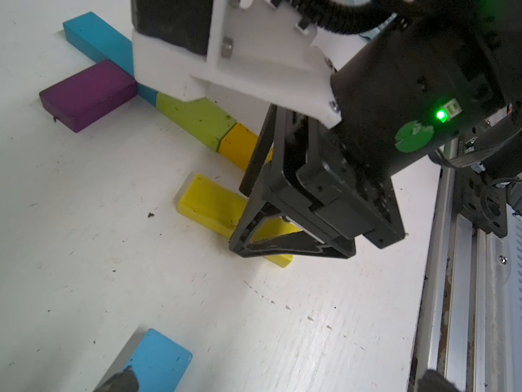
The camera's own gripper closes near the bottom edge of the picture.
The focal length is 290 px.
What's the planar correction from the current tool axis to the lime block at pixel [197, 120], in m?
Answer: You'd move 0.064 m left and 0.051 m up.
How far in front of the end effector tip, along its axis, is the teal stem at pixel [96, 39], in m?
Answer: Something like 0.210 m.
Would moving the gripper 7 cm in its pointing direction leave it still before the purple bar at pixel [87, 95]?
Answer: Yep
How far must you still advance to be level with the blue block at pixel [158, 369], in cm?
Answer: 4.2 cm forward.
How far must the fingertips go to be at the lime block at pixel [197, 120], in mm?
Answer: Around 200 mm, I'd say.
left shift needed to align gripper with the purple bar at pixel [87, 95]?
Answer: Yep
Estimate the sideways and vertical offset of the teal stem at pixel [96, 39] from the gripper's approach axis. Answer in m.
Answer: Go 0.146 m left and 0.106 m up.
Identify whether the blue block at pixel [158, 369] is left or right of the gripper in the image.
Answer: Should be left.
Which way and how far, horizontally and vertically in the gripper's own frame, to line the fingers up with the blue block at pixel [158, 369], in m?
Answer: You'd move 0.063 m left and 0.048 m down.
